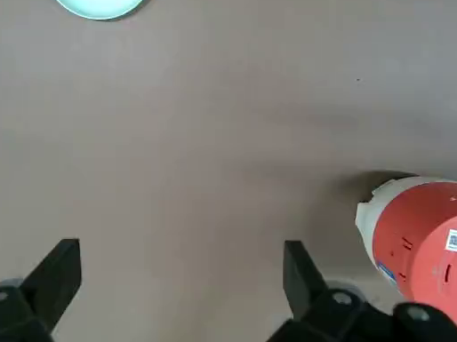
Laterally, the cooker located at <424, 240> lies away from the gripper tips by 272mm right.
Along the tool axis, the cooker located at <424, 240> sits beyond the tool tip by 249mm.
